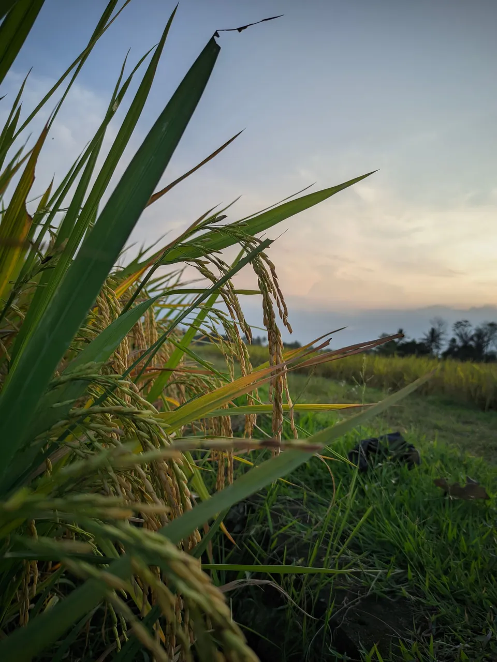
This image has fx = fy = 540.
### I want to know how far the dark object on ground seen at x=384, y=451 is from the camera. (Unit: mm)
2159 mm

